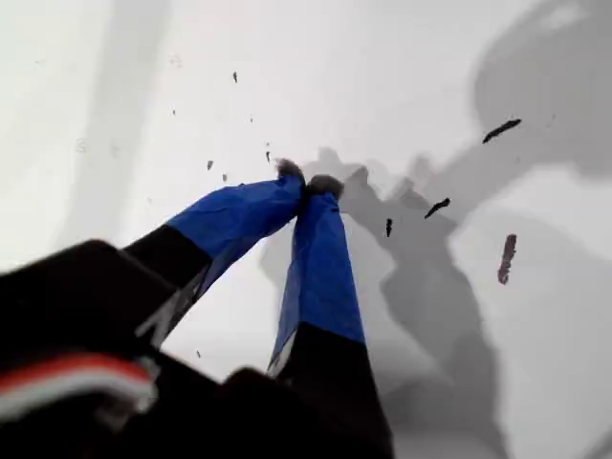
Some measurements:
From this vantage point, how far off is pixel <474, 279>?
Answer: about 150 millimetres
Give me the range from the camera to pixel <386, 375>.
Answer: about 179 millimetres
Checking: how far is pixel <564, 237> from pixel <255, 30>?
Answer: about 120 millimetres
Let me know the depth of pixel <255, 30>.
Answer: about 166 millimetres
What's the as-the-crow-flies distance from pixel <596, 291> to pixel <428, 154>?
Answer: about 60 millimetres
